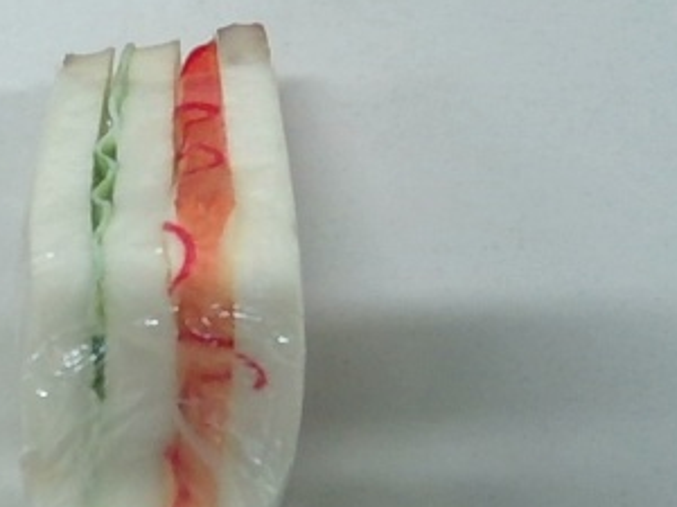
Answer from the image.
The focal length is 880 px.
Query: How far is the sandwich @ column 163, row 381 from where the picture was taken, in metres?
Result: 0.135 metres
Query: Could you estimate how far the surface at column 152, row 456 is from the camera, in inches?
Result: 5.1 inches
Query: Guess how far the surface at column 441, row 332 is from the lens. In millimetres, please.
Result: 247 millimetres
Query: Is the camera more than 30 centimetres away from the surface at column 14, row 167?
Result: no
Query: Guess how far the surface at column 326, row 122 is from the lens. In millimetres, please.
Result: 236 millimetres
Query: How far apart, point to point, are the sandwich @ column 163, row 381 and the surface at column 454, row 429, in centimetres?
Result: 13.3 centimetres
